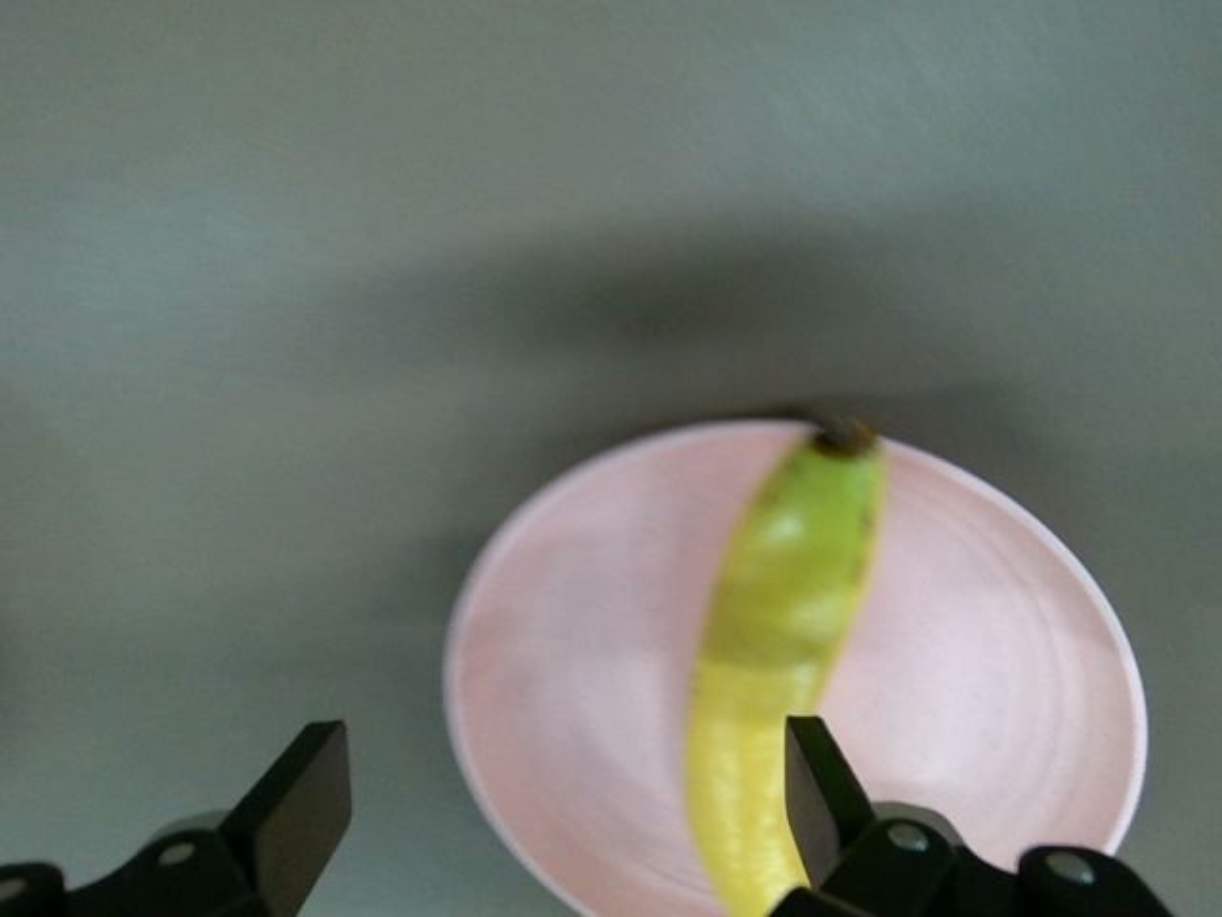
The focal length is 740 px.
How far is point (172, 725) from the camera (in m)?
0.306
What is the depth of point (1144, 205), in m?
0.178
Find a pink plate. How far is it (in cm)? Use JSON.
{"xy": [974, 669], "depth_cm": 21.9}
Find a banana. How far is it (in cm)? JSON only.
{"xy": [783, 650], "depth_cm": 19.3}
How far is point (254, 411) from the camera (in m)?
0.248
